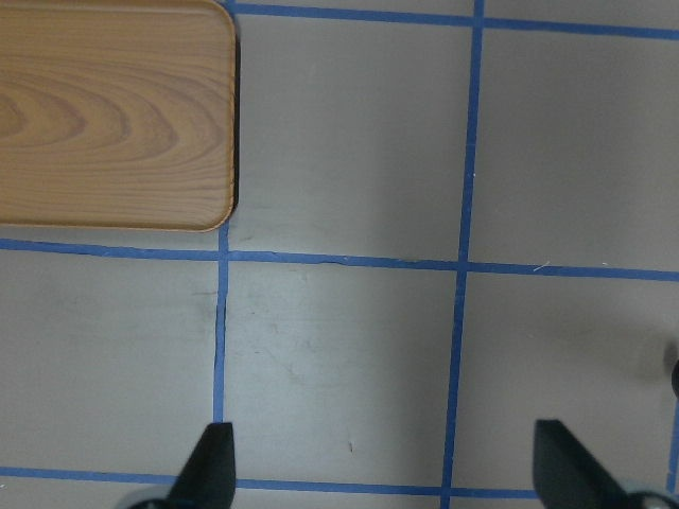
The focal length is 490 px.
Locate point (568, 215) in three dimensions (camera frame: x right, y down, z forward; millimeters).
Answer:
(226, -38, 495)

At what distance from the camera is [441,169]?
1.606 ft

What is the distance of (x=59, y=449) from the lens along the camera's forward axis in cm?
50.8

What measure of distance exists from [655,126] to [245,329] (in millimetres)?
459

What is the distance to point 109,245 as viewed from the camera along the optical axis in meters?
0.491

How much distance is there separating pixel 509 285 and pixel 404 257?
11.2cm

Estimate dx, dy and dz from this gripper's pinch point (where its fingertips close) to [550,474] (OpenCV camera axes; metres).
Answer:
(0.045, 0.002, -0.026)

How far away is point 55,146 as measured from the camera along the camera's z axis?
480 millimetres

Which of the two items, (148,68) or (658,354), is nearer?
(148,68)

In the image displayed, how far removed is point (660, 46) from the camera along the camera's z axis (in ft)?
1.583

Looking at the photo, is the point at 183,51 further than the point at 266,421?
No

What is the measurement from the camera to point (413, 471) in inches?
20.27

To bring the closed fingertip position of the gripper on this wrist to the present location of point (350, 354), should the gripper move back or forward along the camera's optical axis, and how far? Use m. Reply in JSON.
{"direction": "forward", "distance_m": 0.343}

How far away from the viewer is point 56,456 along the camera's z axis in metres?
0.508

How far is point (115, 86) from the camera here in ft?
1.561

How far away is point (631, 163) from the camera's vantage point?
492 mm

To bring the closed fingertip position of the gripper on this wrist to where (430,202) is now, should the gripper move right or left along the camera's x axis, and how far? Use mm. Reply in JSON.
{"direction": "right", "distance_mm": 74}

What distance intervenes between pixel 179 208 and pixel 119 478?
0.953ft

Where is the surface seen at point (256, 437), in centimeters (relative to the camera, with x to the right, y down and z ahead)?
(-9.1, 19.1, 50.9)

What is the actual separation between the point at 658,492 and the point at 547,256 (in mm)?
282

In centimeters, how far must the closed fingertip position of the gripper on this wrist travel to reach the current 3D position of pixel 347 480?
39.8

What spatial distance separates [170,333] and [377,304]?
0.212 m

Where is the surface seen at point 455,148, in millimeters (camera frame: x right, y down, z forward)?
(111, -104, 488)

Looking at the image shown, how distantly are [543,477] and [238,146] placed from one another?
41.7 cm
